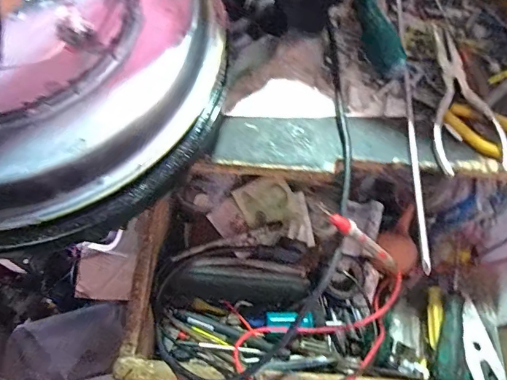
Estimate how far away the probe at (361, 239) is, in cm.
35.0
